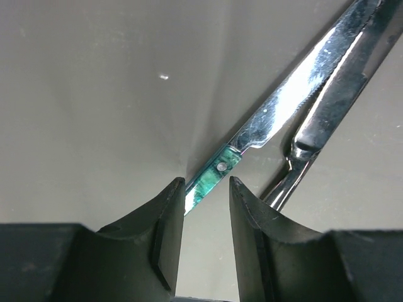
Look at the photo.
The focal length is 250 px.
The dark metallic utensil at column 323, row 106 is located 78 mm from the end effector's fingertips.
